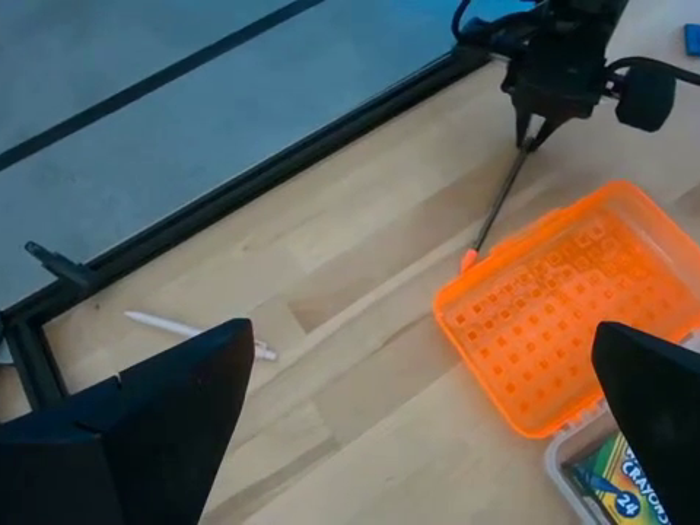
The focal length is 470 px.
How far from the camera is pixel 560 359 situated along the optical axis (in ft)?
1.22

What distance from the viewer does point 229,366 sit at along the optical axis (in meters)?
0.10

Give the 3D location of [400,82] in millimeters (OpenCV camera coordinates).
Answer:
(53, -188, 492)

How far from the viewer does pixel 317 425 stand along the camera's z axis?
1.230 feet

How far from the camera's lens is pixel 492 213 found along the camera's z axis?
1.422ft

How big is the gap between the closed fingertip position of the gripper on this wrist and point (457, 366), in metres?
0.29

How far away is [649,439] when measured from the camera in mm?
84

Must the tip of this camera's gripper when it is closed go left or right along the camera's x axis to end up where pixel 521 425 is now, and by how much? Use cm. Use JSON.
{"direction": "right", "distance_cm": 11.5}

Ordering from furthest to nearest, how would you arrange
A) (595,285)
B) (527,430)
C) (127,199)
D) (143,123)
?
1. (143,123)
2. (127,199)
3. (595,285)
4. (527,430)

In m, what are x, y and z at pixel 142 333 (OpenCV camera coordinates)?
(-0.181, 0.062, 0.422)

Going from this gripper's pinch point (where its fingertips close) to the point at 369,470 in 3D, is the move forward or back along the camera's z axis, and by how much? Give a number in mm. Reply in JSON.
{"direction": "forward", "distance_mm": 248}

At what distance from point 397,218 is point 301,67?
1.39 metres

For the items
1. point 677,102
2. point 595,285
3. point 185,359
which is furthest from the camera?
point 677,102

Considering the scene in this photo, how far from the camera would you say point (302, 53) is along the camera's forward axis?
168.7 centimetres

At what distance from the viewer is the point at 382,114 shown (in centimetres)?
48.6

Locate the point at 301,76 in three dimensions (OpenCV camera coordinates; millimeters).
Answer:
(-166, -640, 1639)

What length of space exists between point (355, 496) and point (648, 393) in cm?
31.1

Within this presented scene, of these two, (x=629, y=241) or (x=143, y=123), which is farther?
(x=143, y=123)

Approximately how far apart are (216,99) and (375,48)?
58.1cm

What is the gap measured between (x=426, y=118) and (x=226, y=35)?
1511 millimetres

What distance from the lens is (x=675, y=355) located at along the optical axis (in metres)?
0.08

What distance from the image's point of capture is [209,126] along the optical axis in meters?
1.57

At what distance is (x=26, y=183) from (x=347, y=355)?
5.145 ft

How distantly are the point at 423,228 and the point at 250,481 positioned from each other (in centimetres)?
25.8

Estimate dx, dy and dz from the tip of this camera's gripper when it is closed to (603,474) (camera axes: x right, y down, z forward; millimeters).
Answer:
(152, 122, 193)

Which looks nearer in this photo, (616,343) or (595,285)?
(616,343)
